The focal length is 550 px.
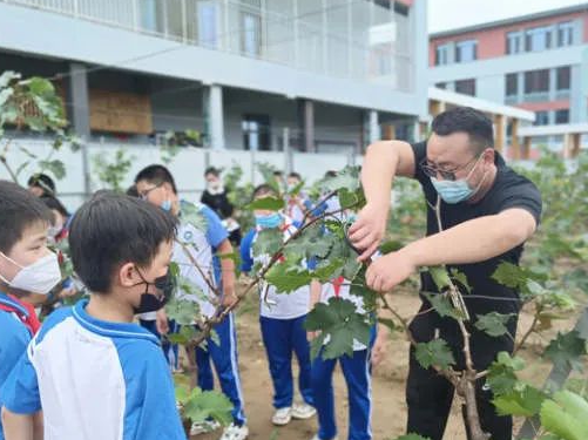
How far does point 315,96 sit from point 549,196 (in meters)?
6.80

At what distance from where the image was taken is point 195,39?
1266 cm

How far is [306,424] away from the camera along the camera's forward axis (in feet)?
11.3

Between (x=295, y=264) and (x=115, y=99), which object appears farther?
(x=115, y=99)

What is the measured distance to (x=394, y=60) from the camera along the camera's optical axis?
1787cm

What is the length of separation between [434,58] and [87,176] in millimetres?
35379

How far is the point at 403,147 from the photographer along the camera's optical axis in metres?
1.92

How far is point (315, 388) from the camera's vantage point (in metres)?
2.96

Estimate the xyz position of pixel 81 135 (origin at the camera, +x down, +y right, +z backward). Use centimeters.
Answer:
(-148, -374, -997)

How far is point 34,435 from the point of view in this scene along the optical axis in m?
1.41

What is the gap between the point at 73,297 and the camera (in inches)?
109

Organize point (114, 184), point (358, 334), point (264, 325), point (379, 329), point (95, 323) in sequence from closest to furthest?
point (95, 323) → point (358, 334) → point (379, 329) → point (264, 325) → point (114, 184)

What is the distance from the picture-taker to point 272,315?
322cm

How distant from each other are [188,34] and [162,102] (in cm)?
224

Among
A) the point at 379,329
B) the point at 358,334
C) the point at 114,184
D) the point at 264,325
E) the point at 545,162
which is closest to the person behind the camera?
the point at 358,334

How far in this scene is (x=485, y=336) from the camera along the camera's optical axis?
191 centimetres

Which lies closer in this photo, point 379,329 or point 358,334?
point 358,334

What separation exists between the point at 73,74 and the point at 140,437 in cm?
1027

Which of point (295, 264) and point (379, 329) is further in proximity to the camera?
point (379, 329)

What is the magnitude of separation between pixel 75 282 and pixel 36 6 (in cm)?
861

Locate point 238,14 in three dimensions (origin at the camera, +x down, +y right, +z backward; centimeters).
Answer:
(-501, -134, -1388)

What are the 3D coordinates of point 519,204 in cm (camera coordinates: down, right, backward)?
(-4, 67, -162)

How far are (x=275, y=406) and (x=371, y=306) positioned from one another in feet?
7.53
